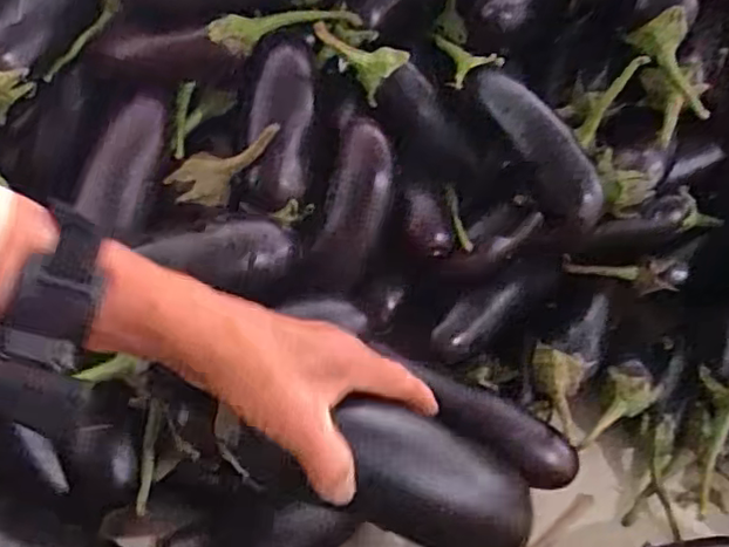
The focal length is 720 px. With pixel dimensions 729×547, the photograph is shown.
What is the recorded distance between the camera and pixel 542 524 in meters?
0.568

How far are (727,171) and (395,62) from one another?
34.6 cm

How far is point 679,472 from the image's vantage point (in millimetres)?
610

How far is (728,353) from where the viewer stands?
0.604 m

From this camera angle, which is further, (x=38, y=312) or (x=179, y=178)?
(x=179, y=178)

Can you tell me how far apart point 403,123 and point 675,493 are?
38.2 centimetres

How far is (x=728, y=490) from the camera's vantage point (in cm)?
60.6

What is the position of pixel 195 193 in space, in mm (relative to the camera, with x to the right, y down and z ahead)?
(-124, -59, 531)

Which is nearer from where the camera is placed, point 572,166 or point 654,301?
point 572,166

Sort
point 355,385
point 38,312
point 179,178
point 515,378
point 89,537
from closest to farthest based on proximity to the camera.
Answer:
point 38,312 < point 355,385 < point 89,537 < point 179,178 < point 515,378

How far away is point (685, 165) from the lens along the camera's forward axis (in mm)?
668

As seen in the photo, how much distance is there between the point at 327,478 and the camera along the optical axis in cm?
36.7

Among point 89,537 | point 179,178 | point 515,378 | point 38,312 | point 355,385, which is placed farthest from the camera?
point 515,378

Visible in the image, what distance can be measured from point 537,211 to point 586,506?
0.242 meters

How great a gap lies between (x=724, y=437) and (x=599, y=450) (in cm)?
9.8

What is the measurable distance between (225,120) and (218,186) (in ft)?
0.237

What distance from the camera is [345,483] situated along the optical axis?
1.216 ft

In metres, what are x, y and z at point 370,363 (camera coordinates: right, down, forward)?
(0.004, 0.049, 0.392)

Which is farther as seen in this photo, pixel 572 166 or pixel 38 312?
pixel 572 166

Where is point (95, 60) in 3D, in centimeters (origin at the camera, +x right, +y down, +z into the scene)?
(-21.0, -16.7, 56.4)

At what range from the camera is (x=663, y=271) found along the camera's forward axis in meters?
0.612

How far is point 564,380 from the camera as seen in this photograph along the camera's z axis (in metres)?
0.556

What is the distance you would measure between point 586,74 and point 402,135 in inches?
7.29
